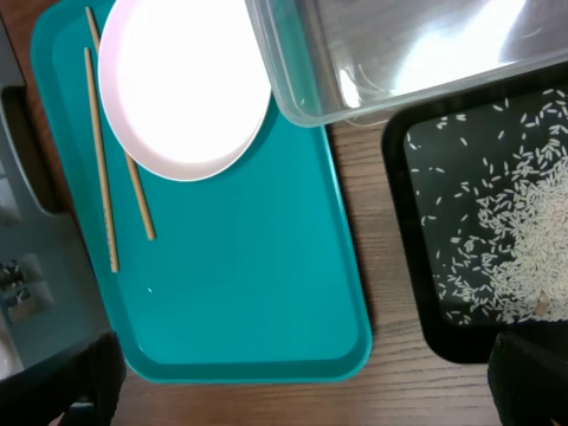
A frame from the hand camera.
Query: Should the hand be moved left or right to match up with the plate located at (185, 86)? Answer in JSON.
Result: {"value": "left"}
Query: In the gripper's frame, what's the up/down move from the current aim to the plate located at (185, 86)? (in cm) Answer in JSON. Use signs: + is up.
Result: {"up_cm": 2.9}
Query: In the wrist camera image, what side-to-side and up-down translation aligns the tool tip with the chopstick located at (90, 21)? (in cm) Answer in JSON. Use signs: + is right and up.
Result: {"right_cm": -21.7, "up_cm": 8.6}
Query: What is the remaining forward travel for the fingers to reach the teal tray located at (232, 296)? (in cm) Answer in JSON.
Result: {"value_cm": 24.2}
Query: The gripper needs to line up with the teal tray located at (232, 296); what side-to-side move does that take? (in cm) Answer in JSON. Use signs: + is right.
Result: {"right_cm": -7.4}
